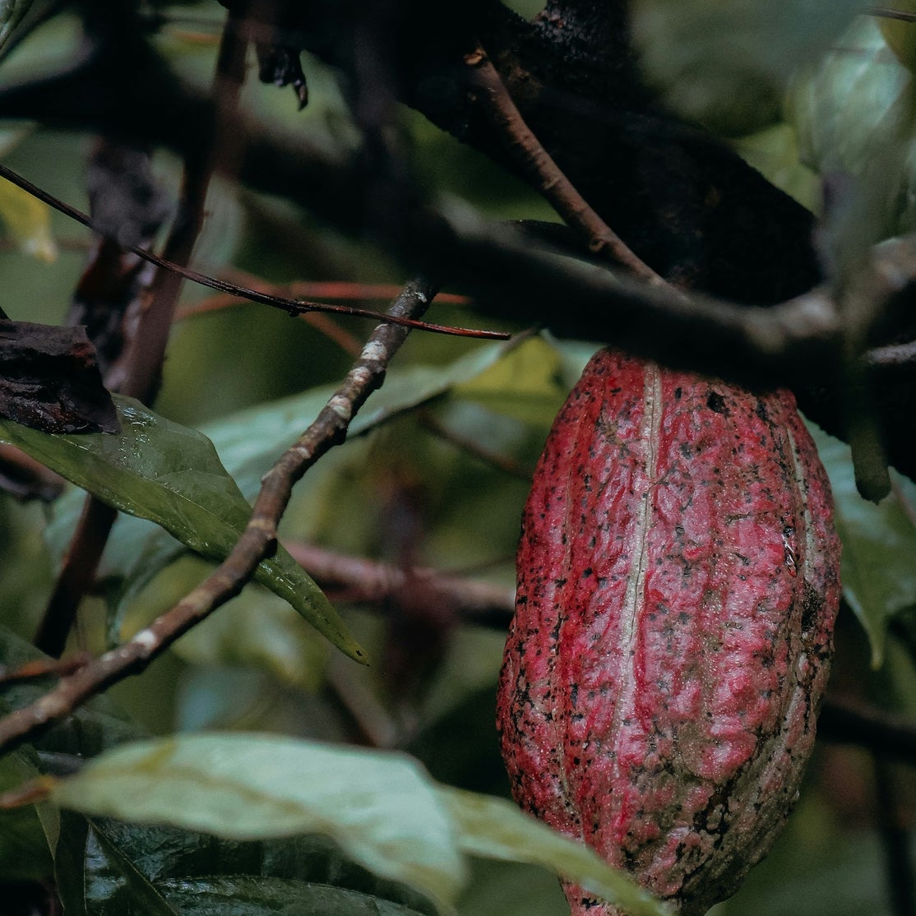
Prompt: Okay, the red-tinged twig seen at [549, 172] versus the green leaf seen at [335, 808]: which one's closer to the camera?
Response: the green leaf

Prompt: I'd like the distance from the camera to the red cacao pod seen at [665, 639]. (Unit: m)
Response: 0.577 m

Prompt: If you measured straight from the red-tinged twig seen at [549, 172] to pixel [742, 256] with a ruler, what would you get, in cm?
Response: 9.7 cm

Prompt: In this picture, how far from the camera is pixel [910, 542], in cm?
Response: 88.1 cm

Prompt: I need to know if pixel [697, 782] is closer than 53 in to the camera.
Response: yes

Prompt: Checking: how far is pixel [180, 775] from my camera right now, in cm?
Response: 44.5 cm

